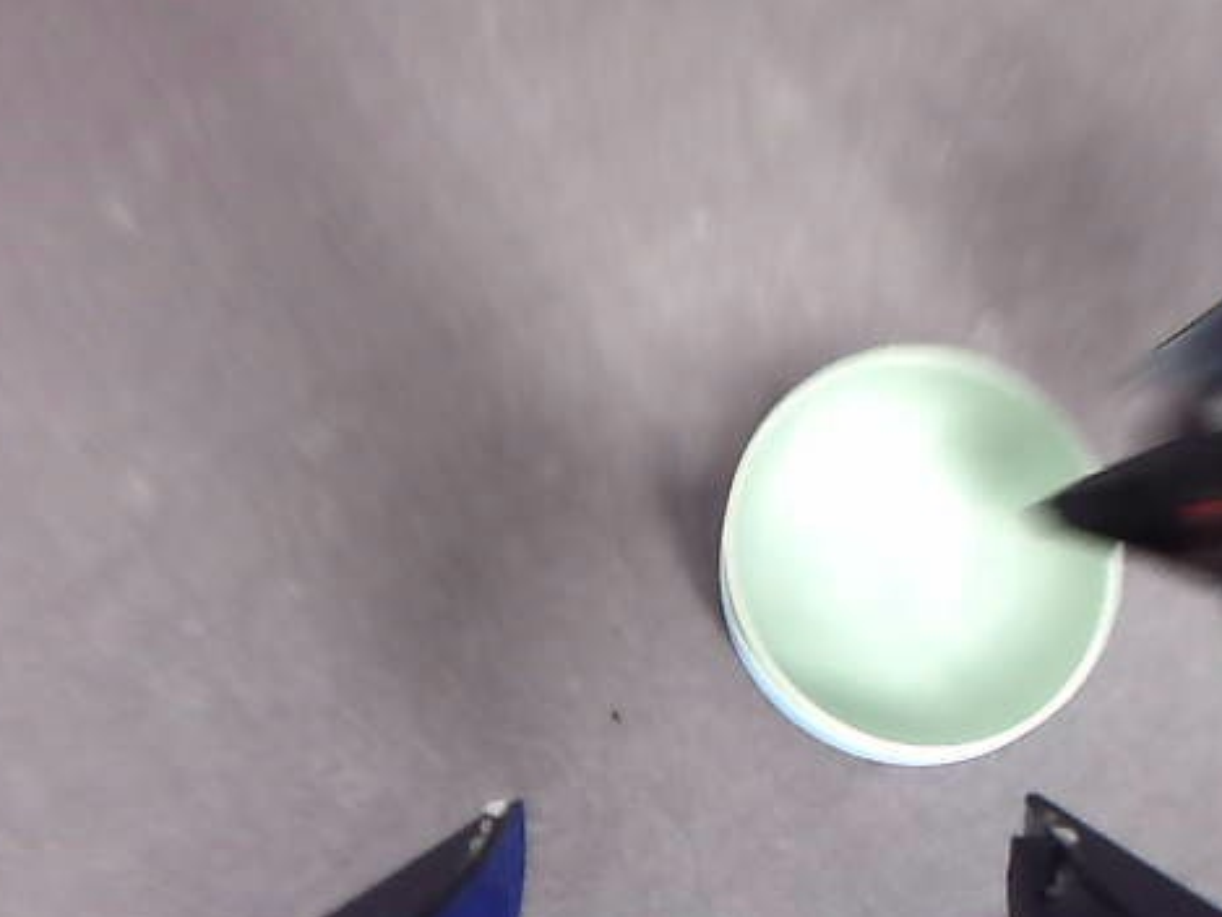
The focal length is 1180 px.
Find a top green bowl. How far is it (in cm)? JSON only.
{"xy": [913, 610], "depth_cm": 46.9}
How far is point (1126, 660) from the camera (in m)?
0.480
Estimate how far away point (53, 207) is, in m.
0.514
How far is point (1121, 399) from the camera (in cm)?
51.1
